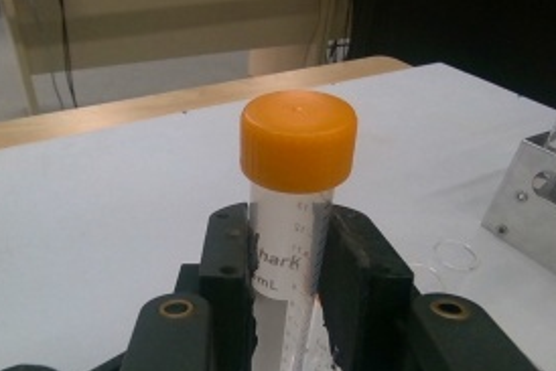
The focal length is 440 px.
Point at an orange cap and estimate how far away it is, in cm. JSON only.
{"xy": [297, 138], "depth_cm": 6.8}
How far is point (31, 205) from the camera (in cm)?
33.2
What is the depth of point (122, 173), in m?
0.372
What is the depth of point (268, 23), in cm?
168.9
